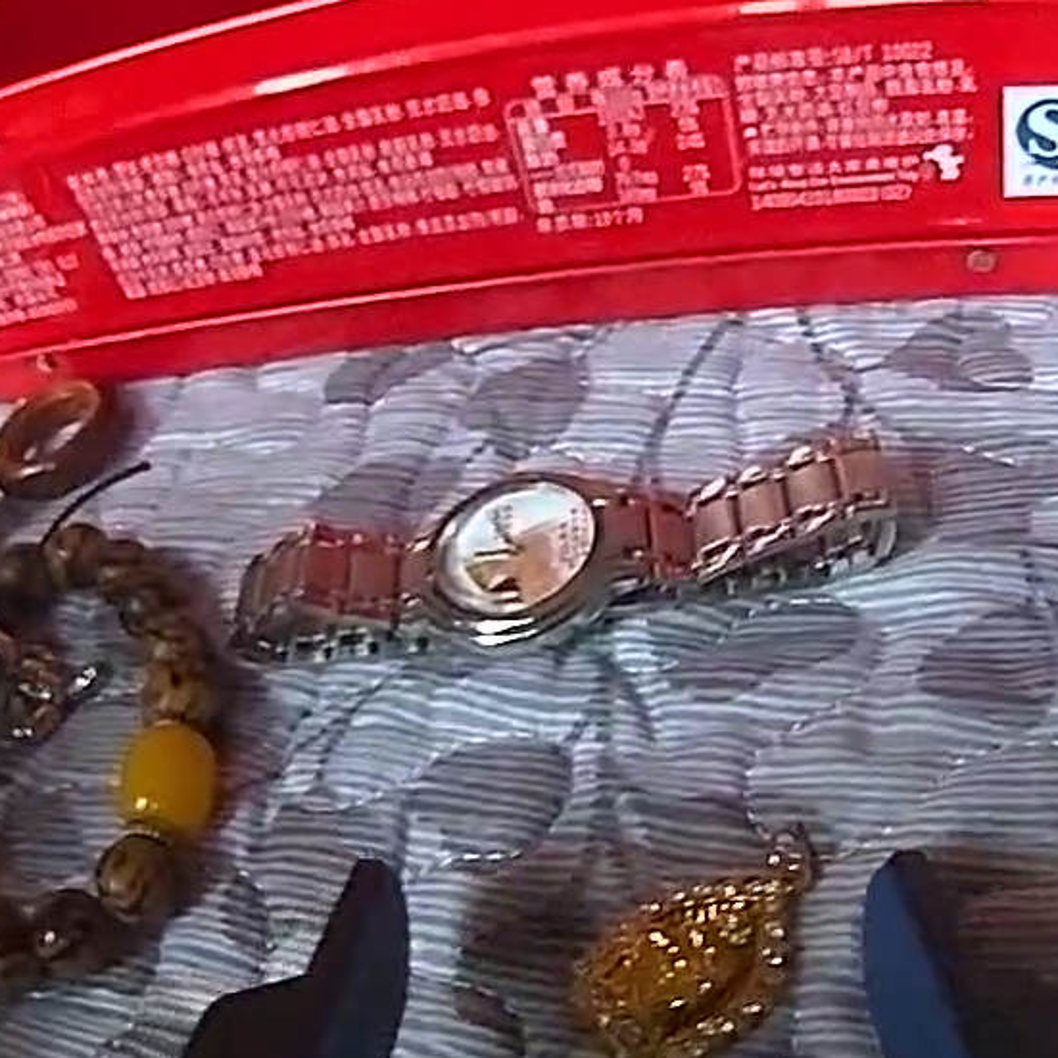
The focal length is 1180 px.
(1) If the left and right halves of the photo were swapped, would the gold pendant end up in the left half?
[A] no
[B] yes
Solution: B
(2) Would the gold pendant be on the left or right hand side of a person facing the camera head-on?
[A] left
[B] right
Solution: A
